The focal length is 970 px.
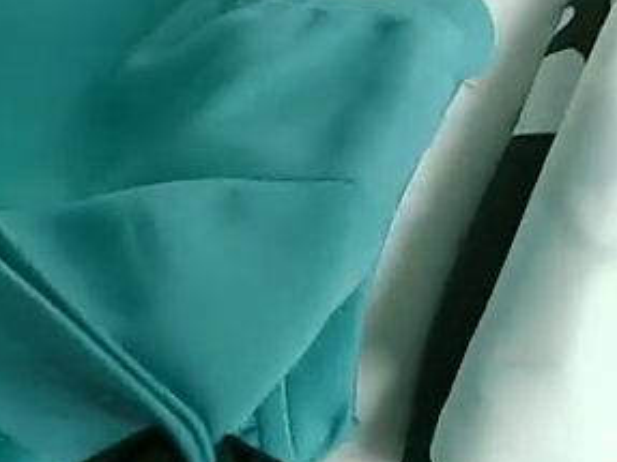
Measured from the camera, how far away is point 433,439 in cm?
23.3

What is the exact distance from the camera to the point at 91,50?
0.218 meters

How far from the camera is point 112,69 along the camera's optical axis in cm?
21.7

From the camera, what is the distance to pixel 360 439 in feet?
0.802

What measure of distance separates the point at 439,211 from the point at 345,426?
60mm

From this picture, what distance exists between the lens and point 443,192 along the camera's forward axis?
248mm

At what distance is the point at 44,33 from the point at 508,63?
11.3 cm

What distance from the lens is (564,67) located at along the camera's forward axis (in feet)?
0.794

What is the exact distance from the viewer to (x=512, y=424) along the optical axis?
0.204 m

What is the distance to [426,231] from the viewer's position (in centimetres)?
24.7

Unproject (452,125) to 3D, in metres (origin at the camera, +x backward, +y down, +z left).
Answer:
(-0.248, -0.026, -0.036)

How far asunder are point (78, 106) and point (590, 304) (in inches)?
4.73

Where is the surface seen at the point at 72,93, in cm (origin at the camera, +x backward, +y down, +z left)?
(-21.8, -3.1, 5.3)

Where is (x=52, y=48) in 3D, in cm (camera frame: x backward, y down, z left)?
(-21.8, -4.1, 5.7)

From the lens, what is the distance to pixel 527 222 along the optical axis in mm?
225
